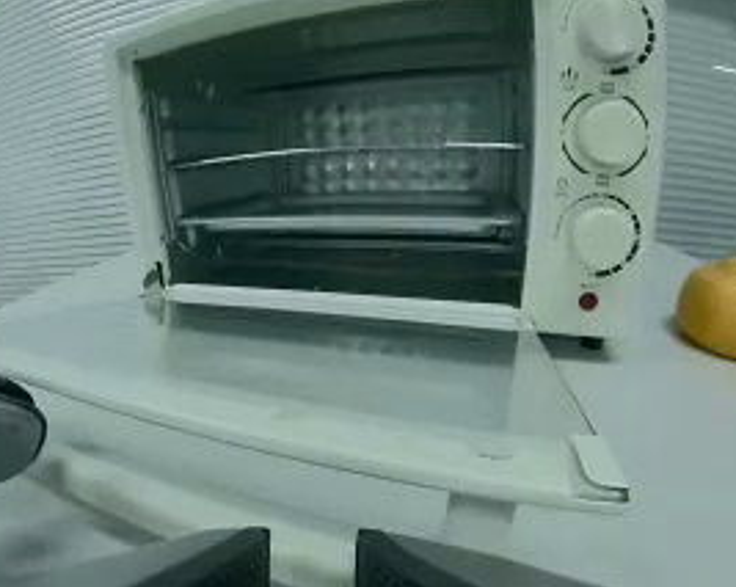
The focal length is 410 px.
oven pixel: <384, 152>
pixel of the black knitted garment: not in this picture
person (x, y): not in this picture
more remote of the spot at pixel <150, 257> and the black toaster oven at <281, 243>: not in the image
